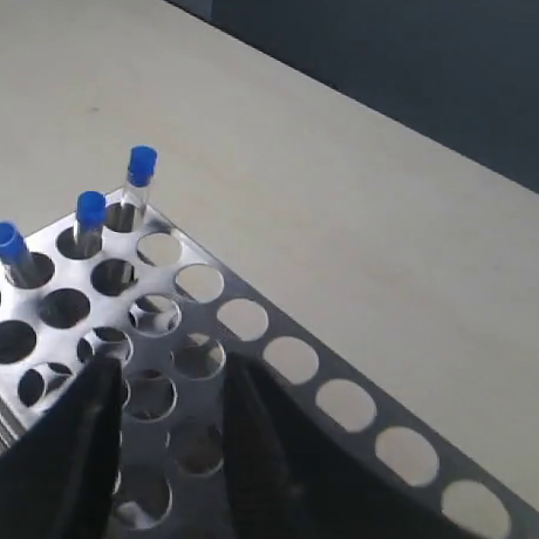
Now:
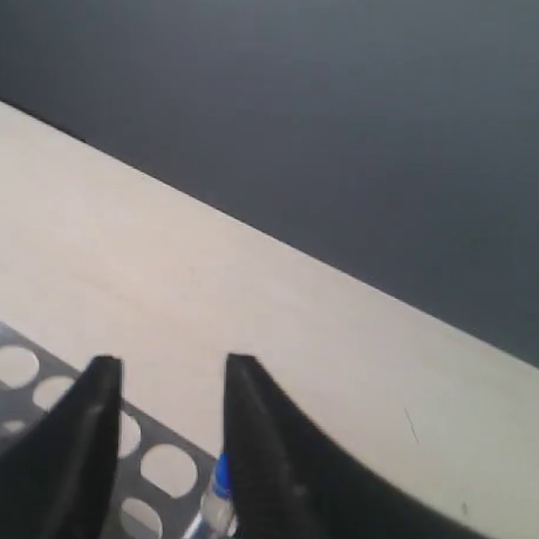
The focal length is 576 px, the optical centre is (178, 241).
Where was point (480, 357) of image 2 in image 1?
out of view
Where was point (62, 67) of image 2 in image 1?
[316, 4]
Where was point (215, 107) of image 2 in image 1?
[506, 45]
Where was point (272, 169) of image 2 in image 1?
out of view
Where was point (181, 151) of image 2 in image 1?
[451, 98]
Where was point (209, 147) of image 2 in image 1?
[491, 93]
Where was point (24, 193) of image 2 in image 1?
[296, 161]
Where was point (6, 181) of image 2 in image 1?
[277, 146]
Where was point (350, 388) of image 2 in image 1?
out of view
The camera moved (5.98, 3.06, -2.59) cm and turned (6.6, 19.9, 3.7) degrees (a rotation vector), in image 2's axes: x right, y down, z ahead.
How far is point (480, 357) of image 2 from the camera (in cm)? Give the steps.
In image 1: out of view, so can't triangulate
Depth by eye ≈ 46.6 cm
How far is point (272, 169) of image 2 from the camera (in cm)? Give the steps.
In image 1: out of view, so can't triangulate
Depth by eye ≈ 81.2 cm
